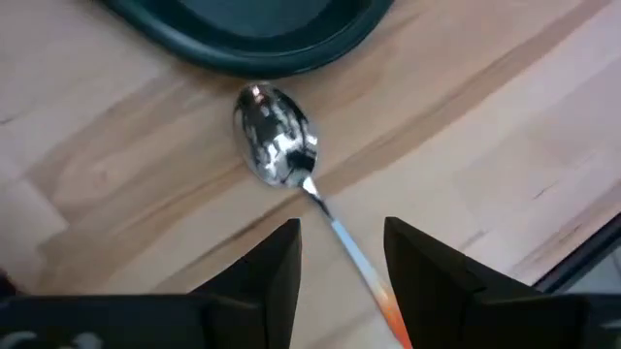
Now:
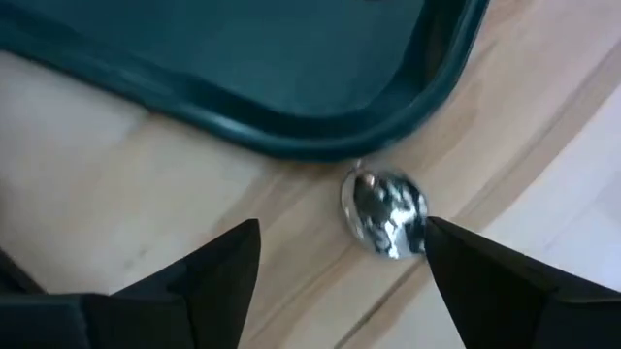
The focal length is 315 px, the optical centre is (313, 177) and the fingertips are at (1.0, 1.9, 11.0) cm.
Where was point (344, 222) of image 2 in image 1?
[236, 143]
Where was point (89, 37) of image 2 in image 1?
out of view
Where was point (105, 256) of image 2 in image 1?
out of view
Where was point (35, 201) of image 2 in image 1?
out of view
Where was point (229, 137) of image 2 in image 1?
[145, 30]
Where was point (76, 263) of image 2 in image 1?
out of view
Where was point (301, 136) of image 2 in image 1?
[212, 46]
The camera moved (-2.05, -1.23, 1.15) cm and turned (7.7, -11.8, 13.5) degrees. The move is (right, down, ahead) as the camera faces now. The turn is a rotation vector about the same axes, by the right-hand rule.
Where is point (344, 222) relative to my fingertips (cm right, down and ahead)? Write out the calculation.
Same point in image 1: (236, 143)
Lens distortion: small
Corrected for the turn = (236, 143) rotated by (-7.7, 11.8, -13.5) degrees = (301, 196)
Shift in x = 301 - 344 = -43 px
Pixels from centre = 301 - 313 = -12 px
Depth = (focal length × move right - pixels from centre × move ahead) / shift = (315 × (-2.05) - (-12) × 1.15) / (-43) = (-645.75 - (-13.8)) / (-43) = -631.95 / (-43) = 14.7 cm
Right of the camera = (x - centre x) × depth / focal length = (344 - 313) × 14.7 / 315 = 1.4 cm
Down from the camera = (y - centre y) × depth / focal length = (222 - 177) × 14.7 / 315 = 2.1 cm
From the fingertips = (right, down, depth) - fingertips = (1.4, 2.1, 14.7) - (1.0, 1.9, 11.0) = (0.4, 0.2, 3.7) cm
If I closed now, would that point be between the fingertips? no
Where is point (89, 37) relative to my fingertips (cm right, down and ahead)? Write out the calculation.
Same point in image 1: out of view, so can't triangulate
Estimated depth ≈ 15.1 cm
Right of the camera ≈ -10.9 cm
Down from the camera ≈ -6.8 cm
From the fingertips = (right, down, depth) - fingertips = (-10.9, -6.8, 15.1) - (1.0, 1.9, 11.0) = (-11.9, -8.7, 4.1) cm
If I closed now, would that point be between the fingertips? no
